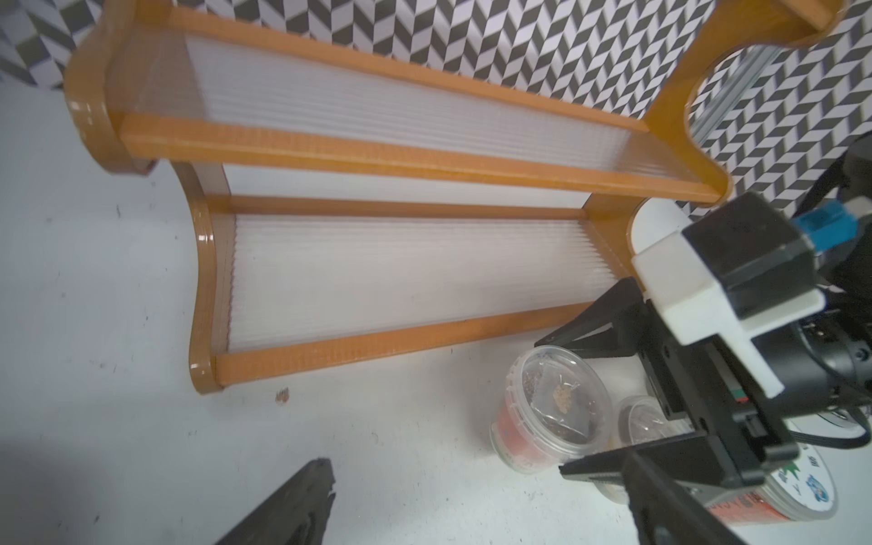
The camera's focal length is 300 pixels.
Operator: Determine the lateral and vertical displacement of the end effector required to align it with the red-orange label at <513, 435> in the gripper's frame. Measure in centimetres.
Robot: Shift 3.4 cm right and 7.9 cm down.
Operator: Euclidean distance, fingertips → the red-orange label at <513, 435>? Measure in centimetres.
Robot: It measures 11.4 cm.
